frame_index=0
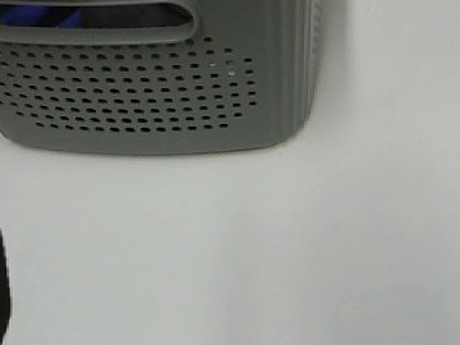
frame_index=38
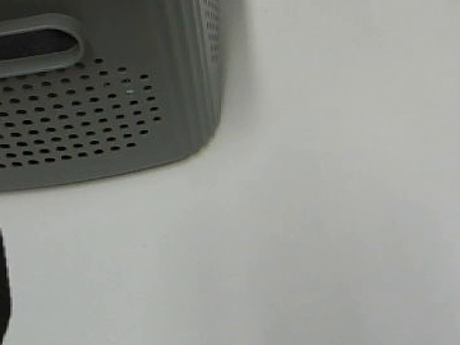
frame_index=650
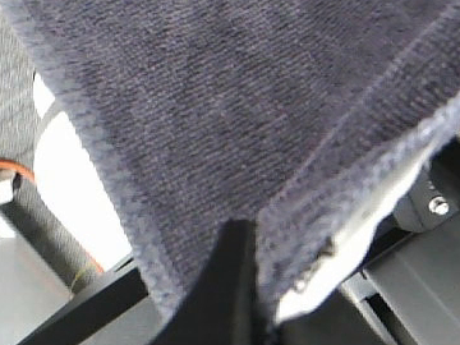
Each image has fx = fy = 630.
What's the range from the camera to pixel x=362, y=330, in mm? 83
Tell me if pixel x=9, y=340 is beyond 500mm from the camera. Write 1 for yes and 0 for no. 1
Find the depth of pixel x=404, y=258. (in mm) 406
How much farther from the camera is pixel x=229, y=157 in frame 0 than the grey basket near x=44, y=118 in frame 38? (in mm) 66
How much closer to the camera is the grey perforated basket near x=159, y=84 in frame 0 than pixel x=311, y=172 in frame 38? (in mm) 57
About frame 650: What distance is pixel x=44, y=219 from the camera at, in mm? 1113
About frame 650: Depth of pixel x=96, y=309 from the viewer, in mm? 341
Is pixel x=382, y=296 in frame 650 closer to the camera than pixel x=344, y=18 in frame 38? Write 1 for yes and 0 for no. 1
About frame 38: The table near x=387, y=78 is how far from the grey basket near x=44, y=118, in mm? 249
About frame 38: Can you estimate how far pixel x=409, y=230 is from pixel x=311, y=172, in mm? 74
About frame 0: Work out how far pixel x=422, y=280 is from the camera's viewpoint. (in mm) 378
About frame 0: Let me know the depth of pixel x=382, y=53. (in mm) 482
